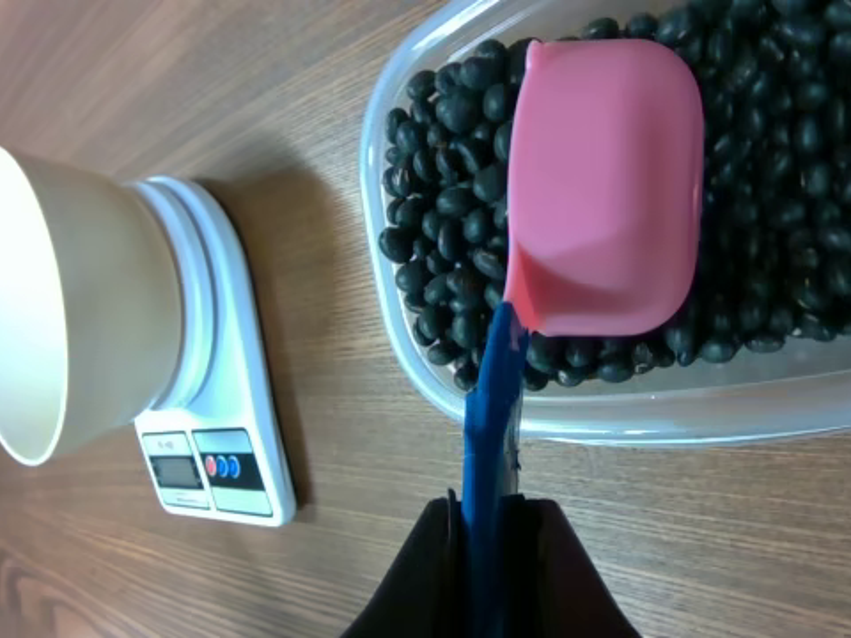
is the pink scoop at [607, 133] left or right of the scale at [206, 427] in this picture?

right

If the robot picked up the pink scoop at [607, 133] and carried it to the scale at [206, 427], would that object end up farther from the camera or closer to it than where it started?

farther

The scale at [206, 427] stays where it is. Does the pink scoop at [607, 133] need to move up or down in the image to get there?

down

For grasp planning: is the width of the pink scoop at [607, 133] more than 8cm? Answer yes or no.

no

